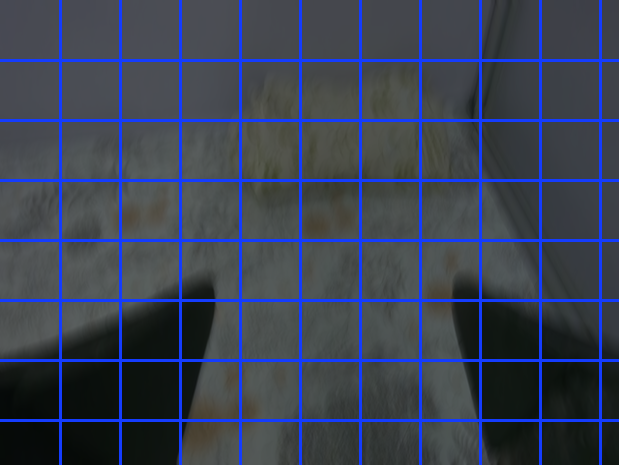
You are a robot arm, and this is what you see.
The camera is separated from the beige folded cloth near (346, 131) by 21.6 inches.
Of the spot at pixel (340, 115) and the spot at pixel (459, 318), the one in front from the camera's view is the spot at pixel (459, 318).
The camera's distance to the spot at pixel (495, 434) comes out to 4.2 inches.
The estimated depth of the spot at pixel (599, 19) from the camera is 16.6 inches.
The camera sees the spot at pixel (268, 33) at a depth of 24.5 inches.
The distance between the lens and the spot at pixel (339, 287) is 19.1 inches.
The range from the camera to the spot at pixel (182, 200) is 23.8 inches.
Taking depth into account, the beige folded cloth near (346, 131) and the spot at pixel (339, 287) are 8.1 inches apart.
